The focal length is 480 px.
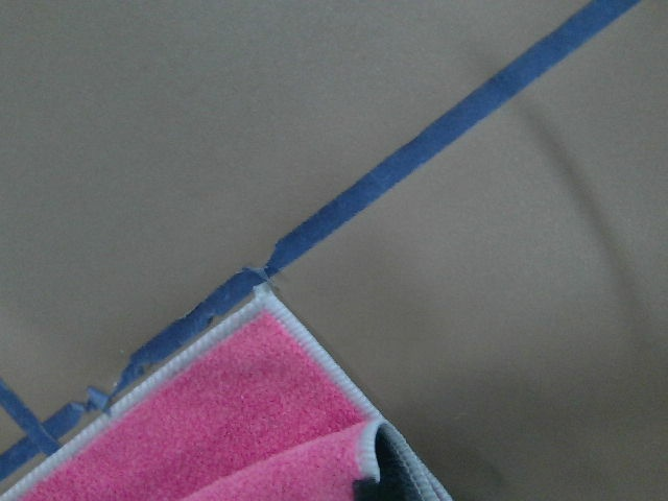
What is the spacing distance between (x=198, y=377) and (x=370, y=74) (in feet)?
0.45

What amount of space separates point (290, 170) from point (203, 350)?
0.08 meters

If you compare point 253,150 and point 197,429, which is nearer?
point 253,150

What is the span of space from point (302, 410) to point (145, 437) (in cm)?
7.0

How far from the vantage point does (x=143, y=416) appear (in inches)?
8.11

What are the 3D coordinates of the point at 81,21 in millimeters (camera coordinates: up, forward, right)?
(86, 181, -95)

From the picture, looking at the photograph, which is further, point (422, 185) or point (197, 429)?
point (197, 429)

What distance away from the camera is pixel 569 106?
0.568 ft

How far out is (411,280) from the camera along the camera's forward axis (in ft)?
0.62

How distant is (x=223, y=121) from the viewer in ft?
0.60

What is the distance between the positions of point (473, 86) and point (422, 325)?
93 millimetres

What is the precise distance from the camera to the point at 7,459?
8.60 inches

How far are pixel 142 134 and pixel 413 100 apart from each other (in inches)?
4.12

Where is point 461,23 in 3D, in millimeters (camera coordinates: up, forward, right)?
(80, 171, 45)

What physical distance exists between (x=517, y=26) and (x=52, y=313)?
0.21 m

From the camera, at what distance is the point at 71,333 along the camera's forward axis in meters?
0.21

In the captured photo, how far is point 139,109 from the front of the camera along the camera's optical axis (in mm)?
186

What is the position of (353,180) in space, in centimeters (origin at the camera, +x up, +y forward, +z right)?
(2.6, 18.4, 0.7)

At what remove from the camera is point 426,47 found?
173 millimetres

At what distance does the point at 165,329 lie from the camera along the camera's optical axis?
20.2cm

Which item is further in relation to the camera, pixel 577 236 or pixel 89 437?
pixel 89 437
